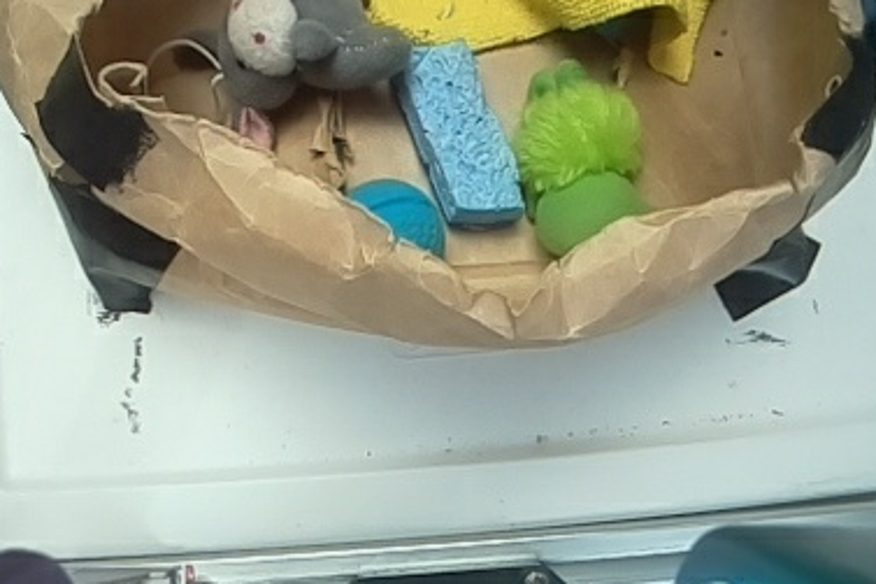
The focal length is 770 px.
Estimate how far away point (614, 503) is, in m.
0.28
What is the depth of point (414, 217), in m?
0.26
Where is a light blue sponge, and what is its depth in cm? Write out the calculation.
Pixel: (461, 140)
Edges: (426, 47), (493, 226)
Apparent span = √((493 − 426)² + (226 − 47)²) = 191 px
True span ≈ 6.9 cm
Distance = focal length × true span ÷ apparent span = 770 × 6.9 ÷ 191 = 27.8 cm
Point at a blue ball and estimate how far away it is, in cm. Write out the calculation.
Pixel: (398, 201)
Edges: (369, 181), (445, 243)
Apparent span = √((445 − 369)² + (243 − 181)²) = 98 px
True span ≈ 3.3 cm
Distance = focal length × true span ÷ apparent span = 770 × 3.3 ÷ 98 = 25.9 cm
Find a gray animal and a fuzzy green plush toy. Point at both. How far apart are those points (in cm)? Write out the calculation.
Gray animal: at (293, 31), depth ≈ 25.0 cm
Fuzzy green plush toy: at (579, 143), depth ≈ 25.5 cm
Difference across the image ≈ 10.1 cm
Depth difference = 25.5 − 25.0 = 0.5 cm
Total distance = √(difference across the image² + depth difference²) = √(10.1² + 0.5²) = 10.1 cm
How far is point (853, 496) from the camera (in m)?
0.28
